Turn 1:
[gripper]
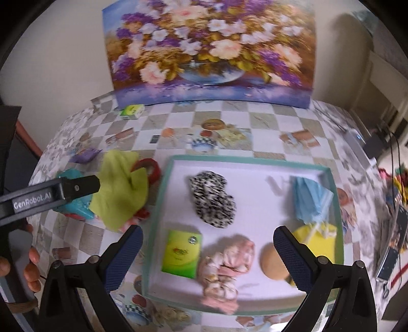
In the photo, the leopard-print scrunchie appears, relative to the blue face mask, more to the left.
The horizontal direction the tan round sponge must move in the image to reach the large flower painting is left.
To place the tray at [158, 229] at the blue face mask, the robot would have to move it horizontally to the right in the image.
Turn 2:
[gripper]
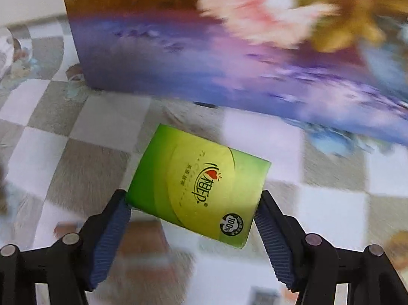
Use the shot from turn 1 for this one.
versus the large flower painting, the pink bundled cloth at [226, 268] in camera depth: closer
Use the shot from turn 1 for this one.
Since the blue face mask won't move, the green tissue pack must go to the right in the image to meet it.
